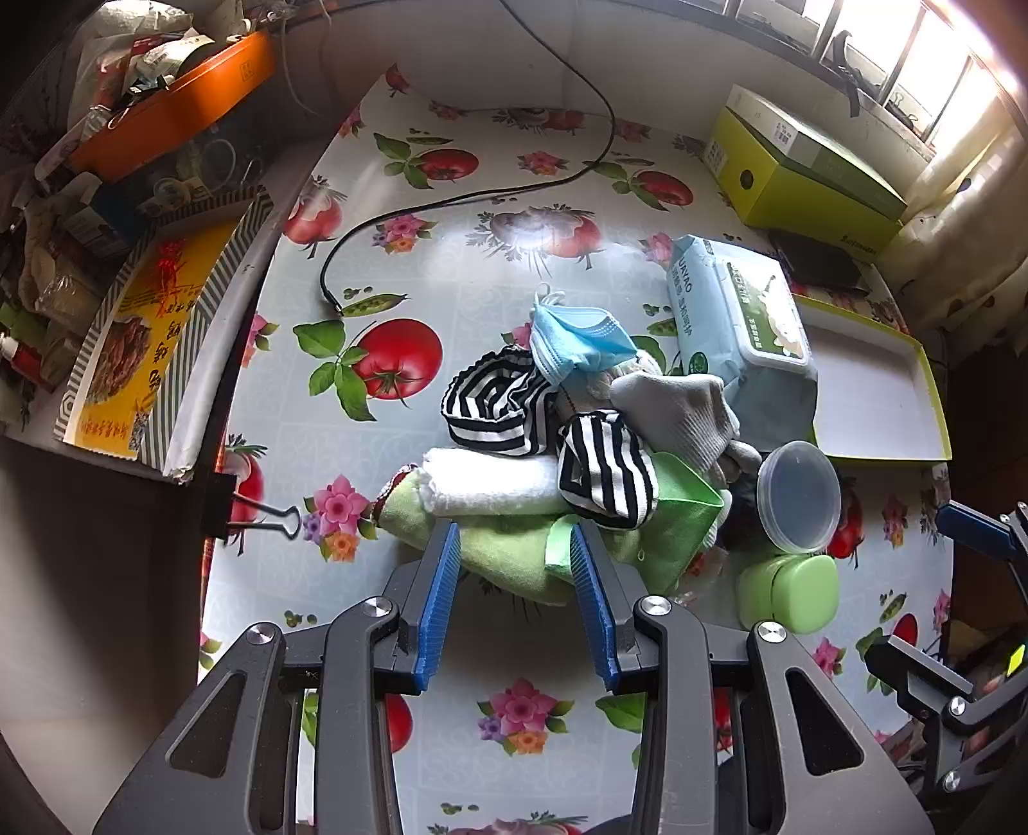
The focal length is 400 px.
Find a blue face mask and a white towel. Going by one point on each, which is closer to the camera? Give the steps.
Blue face mask: pixel (569, 337), depth ≈ 22.3 cm
White towel: pixel (458, 482), depth ≈ 18.8 cm
Comparison: 18.8 < 22.3
Answer: white towel
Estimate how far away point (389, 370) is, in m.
0.275
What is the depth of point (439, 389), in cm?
27.2
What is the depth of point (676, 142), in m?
0.407
